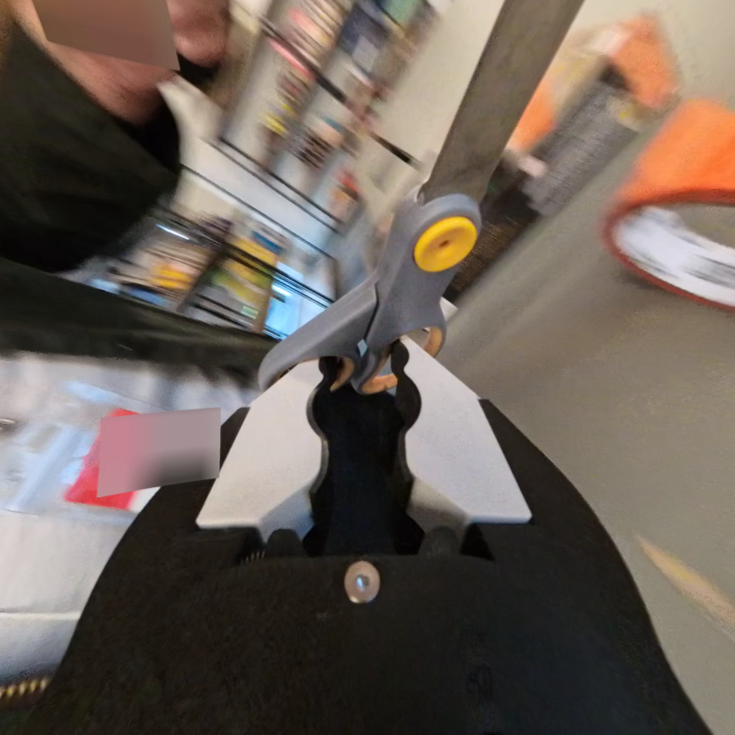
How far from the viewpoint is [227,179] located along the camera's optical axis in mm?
4141

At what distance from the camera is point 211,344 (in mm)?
281

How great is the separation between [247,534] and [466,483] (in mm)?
48

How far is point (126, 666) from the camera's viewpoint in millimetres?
42

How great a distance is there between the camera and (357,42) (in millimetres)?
3297

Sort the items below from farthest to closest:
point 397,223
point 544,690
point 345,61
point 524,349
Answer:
1. point 345,61
2. point 524,349
3. point 397,223
4. point 544,690

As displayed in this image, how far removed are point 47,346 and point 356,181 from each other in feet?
4.176

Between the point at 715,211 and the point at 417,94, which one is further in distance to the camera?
the point at 417,94

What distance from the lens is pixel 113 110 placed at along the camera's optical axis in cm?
21.0

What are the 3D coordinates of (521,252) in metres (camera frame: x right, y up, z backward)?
(0.142, 0.106, -0.284)

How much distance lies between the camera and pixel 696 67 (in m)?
0.219

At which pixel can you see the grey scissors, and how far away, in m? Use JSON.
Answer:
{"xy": [401, 294], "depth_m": 0.098}

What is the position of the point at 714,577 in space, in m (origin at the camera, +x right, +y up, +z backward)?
(0.142, -0.086, -0.126)

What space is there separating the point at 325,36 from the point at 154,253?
2906mm

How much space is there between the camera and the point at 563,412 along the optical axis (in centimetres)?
19.9

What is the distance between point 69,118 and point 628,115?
0.398 m

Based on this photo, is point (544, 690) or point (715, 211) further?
point (715, 211)

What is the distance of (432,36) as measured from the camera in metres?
1.209
